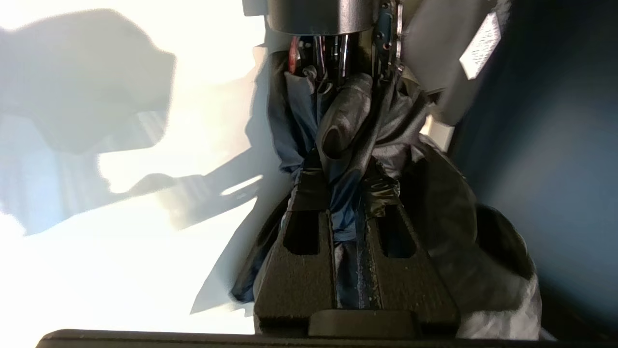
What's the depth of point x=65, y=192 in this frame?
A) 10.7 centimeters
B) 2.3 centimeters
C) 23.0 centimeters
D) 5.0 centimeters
A

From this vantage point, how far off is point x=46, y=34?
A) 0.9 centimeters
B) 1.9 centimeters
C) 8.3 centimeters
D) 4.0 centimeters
C

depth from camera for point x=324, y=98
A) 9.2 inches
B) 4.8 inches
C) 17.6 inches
B

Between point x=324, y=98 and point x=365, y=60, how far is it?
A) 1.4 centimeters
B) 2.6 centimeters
B

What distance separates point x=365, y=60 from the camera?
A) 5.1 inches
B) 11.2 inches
A

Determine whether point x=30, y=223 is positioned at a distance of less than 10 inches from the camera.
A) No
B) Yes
B

